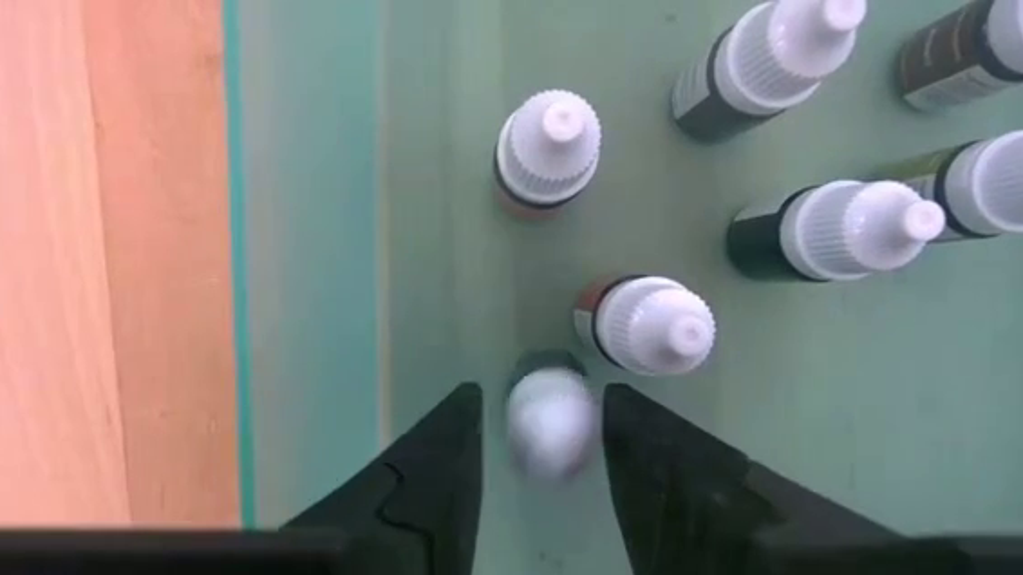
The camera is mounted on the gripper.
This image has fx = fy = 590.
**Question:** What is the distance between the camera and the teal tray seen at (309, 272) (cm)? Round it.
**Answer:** 13 centimetres.

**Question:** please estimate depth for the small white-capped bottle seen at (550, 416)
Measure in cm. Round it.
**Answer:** 10 centimetres.

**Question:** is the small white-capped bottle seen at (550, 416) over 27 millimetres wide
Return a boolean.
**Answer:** False

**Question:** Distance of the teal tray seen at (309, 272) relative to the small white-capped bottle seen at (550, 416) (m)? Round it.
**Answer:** 0.07 metres.

